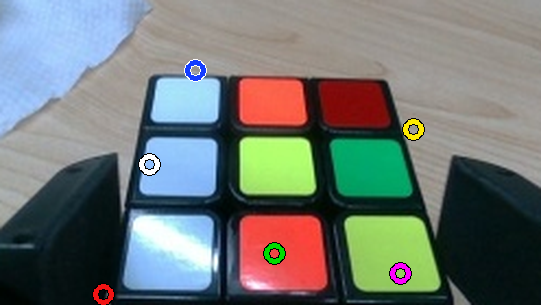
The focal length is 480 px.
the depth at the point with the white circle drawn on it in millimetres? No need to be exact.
81 mm
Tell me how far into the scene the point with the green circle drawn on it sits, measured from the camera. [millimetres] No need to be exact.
73 mm
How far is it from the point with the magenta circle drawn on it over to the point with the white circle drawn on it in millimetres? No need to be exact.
44 mm
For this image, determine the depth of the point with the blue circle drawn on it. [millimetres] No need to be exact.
196 mm
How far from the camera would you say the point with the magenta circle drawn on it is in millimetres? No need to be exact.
73 mm
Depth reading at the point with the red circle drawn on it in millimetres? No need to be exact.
81 mm
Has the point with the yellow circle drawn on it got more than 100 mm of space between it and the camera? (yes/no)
Yes
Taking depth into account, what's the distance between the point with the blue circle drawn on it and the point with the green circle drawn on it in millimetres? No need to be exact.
137 mm
